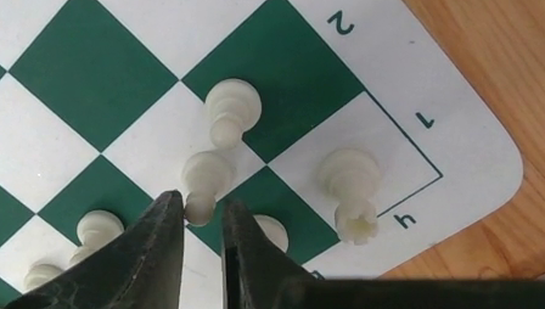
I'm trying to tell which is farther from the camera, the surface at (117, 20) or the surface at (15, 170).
The surface at (15, 170), by depth.
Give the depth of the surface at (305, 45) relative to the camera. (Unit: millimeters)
Depth: 142 millimetres.
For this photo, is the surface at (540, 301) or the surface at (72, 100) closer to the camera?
The closer one is the surface at (540, 301).
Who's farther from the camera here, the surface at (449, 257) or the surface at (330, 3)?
The surface at (449, 257) is more distant.
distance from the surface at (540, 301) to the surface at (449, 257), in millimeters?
151 millimetres or so.
